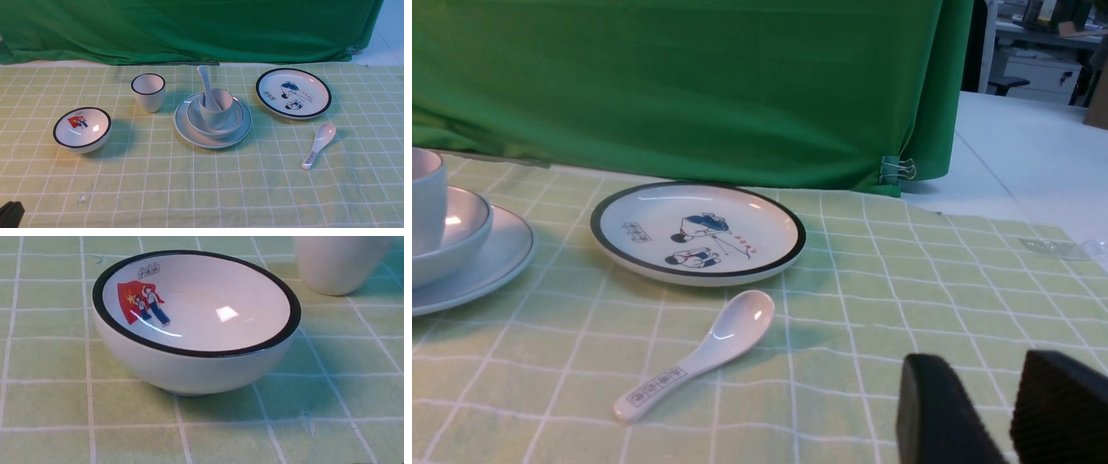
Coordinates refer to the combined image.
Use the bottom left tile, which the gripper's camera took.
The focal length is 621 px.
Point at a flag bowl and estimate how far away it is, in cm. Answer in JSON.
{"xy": [195, 321], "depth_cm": 39.3}
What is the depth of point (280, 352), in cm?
32.0
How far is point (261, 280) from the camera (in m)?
0.375
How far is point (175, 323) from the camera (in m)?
0.395
